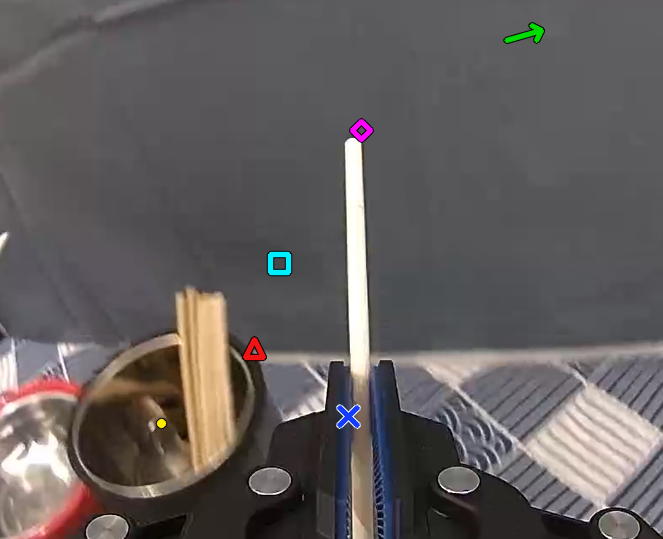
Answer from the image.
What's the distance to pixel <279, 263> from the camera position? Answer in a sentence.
The estimated depth of pixel <279, 263> from the camera is 40 centimetres.
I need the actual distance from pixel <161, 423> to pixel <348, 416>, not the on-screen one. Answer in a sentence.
The direct distance between pixel <161, 423> and pixel <348, 416> works out to 22 centimetres.
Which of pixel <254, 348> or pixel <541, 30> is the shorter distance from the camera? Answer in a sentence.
In this photo, of pixel <254, 348> and pixel <541, 30>, the one closer to the camera is pixel <541, 30>.
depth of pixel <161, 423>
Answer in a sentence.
In this image, the depth of pixel <161, 423> is roughly 29 centimetres.
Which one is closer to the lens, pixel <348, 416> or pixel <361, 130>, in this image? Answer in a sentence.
Of pixel <348, 416> and pixel <361, 130>, the one in front from the camera's view is pixel <348, 416>.
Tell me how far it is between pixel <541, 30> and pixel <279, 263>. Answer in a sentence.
The distance of pixel <541, 30> from pixel <279, 263> is about 25 centimetres.
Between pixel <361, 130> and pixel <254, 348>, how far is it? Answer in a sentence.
A straight line from pixel <254, 348> to pixel <361, 130> would be 24 centimetres long.
